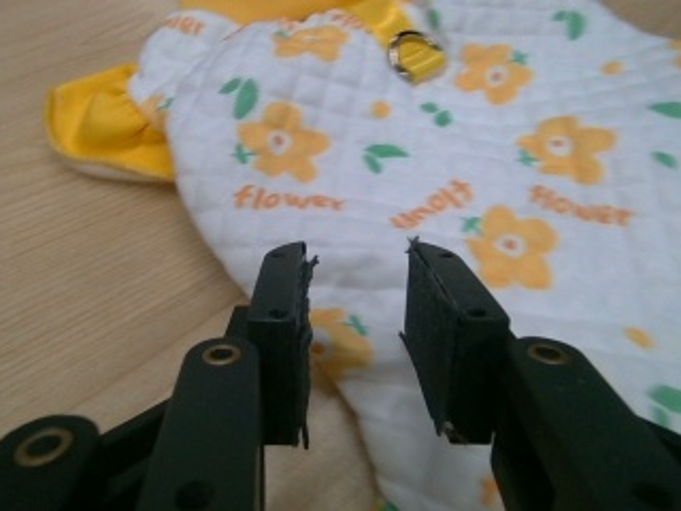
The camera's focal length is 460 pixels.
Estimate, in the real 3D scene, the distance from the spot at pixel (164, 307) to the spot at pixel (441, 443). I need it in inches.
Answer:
3.3 in
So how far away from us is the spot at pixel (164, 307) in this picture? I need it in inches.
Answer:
5.2 in
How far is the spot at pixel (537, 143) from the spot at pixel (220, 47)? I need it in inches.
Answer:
4.6 in
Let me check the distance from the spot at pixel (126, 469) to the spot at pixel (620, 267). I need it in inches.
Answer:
5.4 in
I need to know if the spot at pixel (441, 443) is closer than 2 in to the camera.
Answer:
no
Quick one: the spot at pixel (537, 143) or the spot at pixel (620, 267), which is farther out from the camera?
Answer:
the spot at pixel (537, 143)
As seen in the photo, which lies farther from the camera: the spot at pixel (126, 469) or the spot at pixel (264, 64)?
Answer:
the spot at pixel (264, 64)
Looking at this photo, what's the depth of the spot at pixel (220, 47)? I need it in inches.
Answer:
6.6 in
